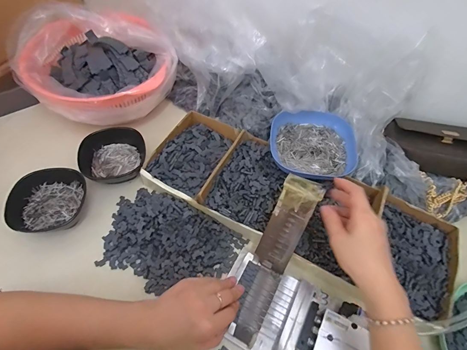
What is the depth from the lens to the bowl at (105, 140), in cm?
51.1
